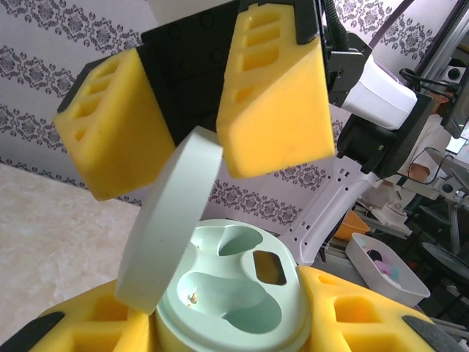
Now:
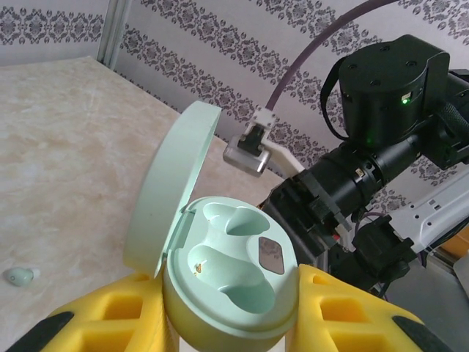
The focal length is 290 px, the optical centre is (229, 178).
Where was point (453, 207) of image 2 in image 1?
[325, 223]
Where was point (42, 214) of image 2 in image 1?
out of view
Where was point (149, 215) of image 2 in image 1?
moved
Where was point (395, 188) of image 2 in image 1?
[284, 200]
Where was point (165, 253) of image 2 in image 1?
moved
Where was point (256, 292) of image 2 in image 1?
moved
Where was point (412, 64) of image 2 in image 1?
hidden
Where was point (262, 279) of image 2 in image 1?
moved
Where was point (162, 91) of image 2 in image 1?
[26, 157]
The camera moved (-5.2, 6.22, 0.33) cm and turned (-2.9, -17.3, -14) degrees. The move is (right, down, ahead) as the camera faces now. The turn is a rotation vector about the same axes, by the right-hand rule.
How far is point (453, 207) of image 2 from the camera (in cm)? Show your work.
Match in image 1: (325, 223)
Lens distortion: small
With the camera's turn undone = (325, 223) rotated by (2.9, 17.3, 14) degrees = (419, 251)
Parallax in y = 251 - 207 = 44 px
Pixels from centre = 251 - 178 = 73 px
Depth = (focal length * move down - pixels from centre * move ahead) / parallax = (290 * 6.22 - 73 * 0.33) / 44 = (1803.8 - 24.09) / 44 = 1779.71 / 44 = 40.4 cm
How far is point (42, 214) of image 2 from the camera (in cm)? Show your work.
Match in image 1: out of view, so can't triangulate
Depth ≈ 36.4 cm
